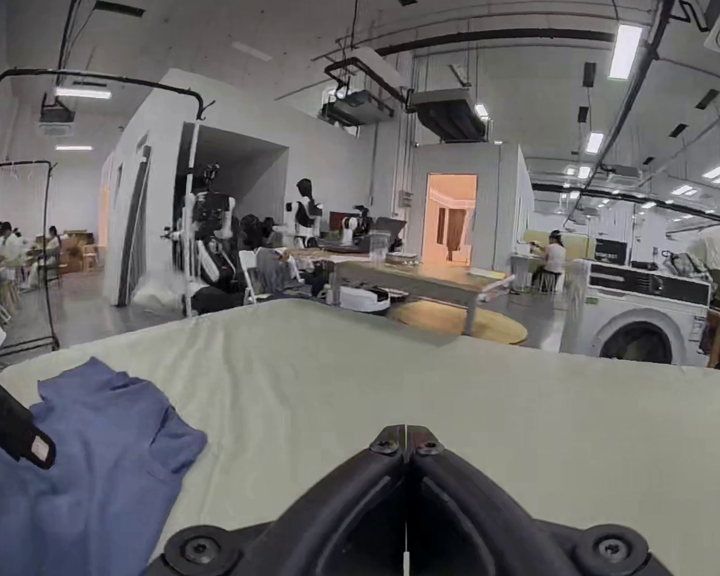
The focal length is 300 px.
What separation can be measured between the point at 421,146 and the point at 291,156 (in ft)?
10.04

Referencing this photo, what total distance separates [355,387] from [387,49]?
467.9 cm

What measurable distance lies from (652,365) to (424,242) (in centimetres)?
599.1

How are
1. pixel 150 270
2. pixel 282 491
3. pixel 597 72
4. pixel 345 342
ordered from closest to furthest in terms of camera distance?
pixel 282 491
pixel 345 342
pixel 150 270
pixel 597 72

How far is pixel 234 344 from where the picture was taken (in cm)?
68.6

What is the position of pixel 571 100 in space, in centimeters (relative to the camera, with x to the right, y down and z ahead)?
(510.8, -489.2, 522.4)

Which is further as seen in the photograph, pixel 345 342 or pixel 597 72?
pixel 597 72

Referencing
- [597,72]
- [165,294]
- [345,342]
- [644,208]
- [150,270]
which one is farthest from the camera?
[644,208]

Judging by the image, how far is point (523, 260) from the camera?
5450mm

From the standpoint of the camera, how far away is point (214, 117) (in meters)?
3.57

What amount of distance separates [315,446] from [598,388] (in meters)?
0.60

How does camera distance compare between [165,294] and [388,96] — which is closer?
[165,294]

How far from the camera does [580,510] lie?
20.4 centimetres

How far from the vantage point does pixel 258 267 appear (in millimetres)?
2001

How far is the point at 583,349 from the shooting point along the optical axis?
93.6cm

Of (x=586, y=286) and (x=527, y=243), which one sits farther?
(x=527, y=243)

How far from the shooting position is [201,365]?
0.55 meters

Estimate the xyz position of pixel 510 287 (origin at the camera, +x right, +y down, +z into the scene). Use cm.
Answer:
(307.4, -2.2, 555.5)

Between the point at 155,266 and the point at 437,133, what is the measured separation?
17.734 ft

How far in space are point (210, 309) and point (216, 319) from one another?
1824mm

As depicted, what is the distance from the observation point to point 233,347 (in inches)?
26.22

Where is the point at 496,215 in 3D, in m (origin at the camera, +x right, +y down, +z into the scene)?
(2.726, -1.510, 5.469)

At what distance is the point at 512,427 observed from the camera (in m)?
0.39
